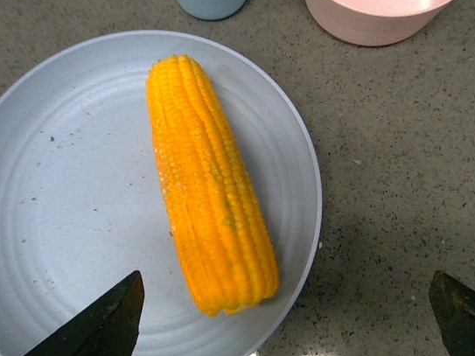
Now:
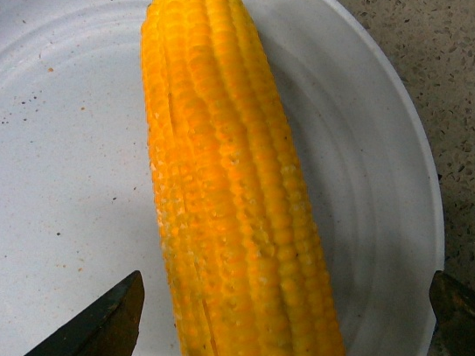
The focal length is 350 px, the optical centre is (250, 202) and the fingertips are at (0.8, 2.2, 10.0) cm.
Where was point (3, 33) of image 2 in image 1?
[61, 95]
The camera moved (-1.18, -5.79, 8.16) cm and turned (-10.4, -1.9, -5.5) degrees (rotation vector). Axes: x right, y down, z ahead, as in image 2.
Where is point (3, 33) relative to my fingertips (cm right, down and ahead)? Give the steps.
Same point in image 1: (61, 95)
Lens distortion: small
With the camera's turn undone = (61, 95) rotated by (10.4, 1.9, 5.5) degrees = (76, 4)
Shift in x = 76 - 3 = 73 px
Pixels from centre = 76 - 250 = -174 px
Depth = (focal length * move right - pixels from centre * move ahead) / shift = (350 * (-1.18) - (-174) * 8.16) / 73 = (-413 - (-1419.84)) / 73 = 1006.84 / 73 = 13.8 cm
Right of the camera ≈ -9.9 cm
Down from the camera ≈ -6.7 cm
From the fingertips = (right, down, depth) - fingertips = (-9.9, -6.7, 13.8) - (0.8, 2.2, 10.0) = (-10.7, -8.9, 3.8) cm
Would closing now pinch that exact spot? no
